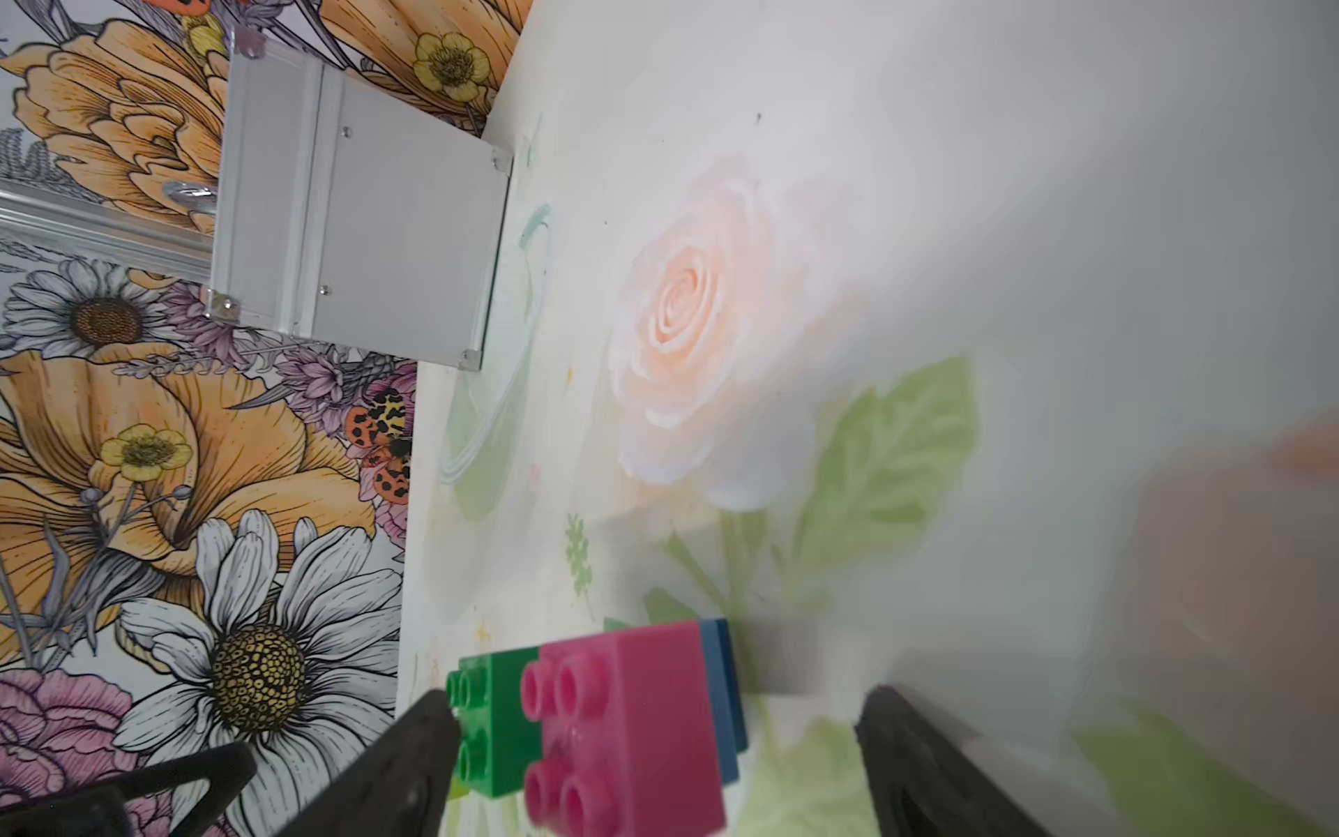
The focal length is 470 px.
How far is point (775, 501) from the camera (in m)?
0.128
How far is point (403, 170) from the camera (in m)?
0.322
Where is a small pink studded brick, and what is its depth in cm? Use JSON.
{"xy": [625, 777], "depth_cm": 8.8}
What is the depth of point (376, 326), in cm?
33.4
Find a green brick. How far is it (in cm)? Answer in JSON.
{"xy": [499, 739], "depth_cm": 12.3}
